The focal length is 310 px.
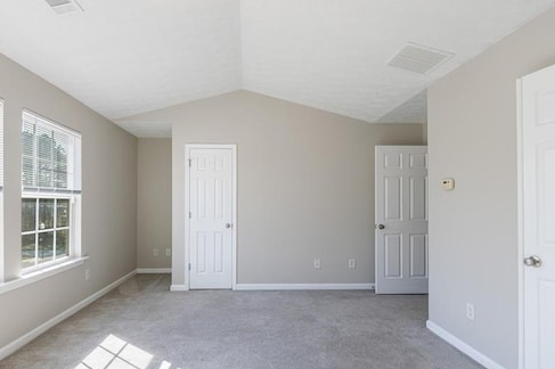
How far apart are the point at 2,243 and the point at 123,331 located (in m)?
1.27

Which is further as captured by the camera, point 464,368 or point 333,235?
point 333,235

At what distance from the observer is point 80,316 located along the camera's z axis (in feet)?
10.1

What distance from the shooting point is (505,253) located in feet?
7.61

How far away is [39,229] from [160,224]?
8.31ft

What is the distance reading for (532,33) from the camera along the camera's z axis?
2208 mm

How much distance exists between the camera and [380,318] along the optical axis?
3348mm

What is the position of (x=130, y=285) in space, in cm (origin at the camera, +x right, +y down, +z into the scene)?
(-222, 152, 441)

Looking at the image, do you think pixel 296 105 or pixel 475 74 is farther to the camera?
pixel 296 105

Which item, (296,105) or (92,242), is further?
(296,105)

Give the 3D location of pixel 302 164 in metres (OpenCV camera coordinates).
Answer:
(0.34, -0.27, 4.56)

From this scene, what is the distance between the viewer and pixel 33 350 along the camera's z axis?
7.53 feet

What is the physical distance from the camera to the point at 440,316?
116 inches

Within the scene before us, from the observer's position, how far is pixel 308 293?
167 inches

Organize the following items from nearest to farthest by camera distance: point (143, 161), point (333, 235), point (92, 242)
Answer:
point (92, 242), point (333, 235), point (143, 161)

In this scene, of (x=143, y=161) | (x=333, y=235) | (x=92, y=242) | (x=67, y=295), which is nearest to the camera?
(x=67, y=295)

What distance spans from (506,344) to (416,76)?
2.36 m

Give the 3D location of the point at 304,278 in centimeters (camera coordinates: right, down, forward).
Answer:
(38, 137, 444)

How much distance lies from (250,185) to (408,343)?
270 cm

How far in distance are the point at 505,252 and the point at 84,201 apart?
4.14 metres

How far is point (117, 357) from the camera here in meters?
2.27

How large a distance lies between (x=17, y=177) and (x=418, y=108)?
4362mm

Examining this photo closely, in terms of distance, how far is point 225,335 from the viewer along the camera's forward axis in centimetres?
277
